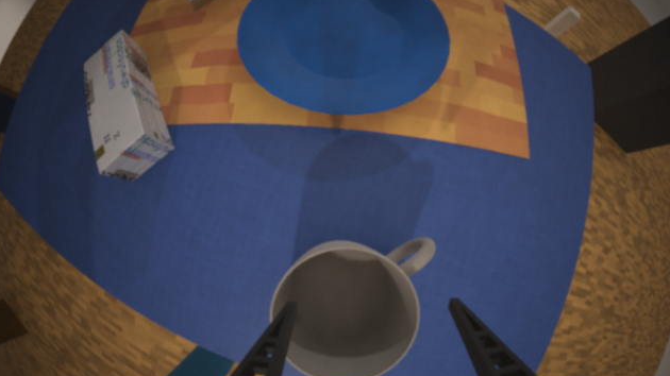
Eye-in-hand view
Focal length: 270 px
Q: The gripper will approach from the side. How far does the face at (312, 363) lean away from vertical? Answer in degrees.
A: 0
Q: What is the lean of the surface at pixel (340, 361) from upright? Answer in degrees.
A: 1
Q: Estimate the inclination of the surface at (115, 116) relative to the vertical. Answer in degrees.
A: 90
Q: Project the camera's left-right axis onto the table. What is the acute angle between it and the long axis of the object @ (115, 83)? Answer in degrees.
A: 60
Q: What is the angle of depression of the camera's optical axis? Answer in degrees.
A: 83
